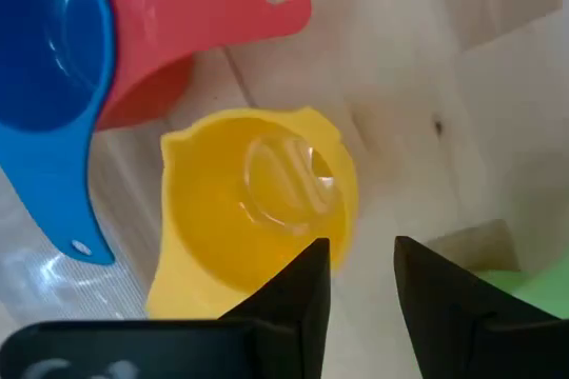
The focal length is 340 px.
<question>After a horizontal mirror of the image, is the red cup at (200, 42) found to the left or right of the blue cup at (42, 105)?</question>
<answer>Left</answer>
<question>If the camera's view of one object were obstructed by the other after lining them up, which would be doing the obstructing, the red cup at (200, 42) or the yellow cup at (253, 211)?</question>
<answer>The red cup</answer>
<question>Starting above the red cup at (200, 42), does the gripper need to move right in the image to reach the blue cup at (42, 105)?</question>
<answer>No</answer>
